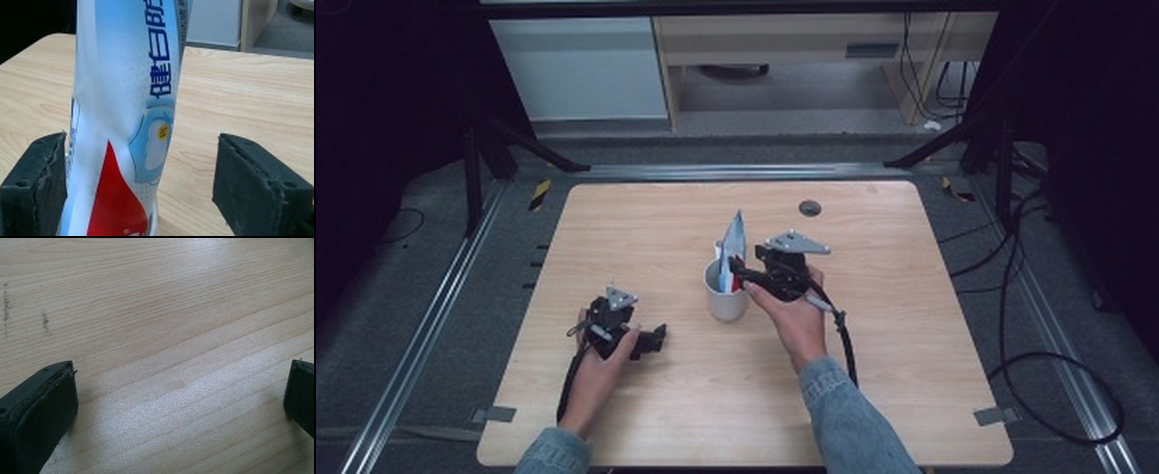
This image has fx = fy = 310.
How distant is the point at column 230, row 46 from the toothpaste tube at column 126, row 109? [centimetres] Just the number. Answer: 148.9
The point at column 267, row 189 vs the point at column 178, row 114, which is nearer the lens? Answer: point at column 267, row 189
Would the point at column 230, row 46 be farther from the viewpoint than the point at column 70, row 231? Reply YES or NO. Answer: YES
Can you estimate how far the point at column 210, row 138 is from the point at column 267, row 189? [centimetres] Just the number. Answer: 21.1
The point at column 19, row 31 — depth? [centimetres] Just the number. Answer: 141.7
